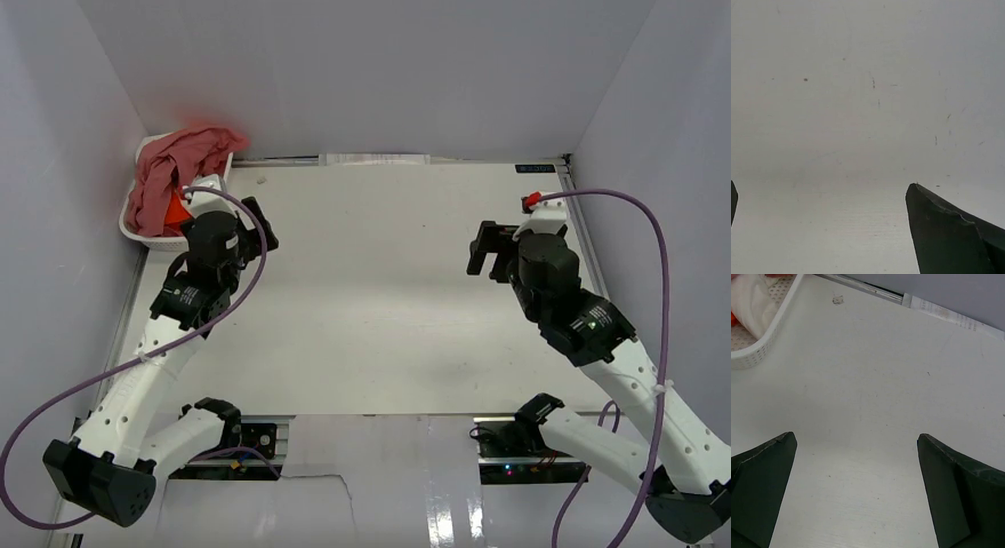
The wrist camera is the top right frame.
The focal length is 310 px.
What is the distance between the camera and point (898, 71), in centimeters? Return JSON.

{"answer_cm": 51.3}

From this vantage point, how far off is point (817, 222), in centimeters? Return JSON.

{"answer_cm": 41.3}

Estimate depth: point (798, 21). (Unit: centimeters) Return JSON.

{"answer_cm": 55.7}

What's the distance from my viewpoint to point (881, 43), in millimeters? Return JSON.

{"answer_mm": 536}

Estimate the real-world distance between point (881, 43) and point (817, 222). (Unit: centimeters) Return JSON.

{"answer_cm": 31.5}

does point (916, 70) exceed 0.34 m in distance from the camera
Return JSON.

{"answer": true}

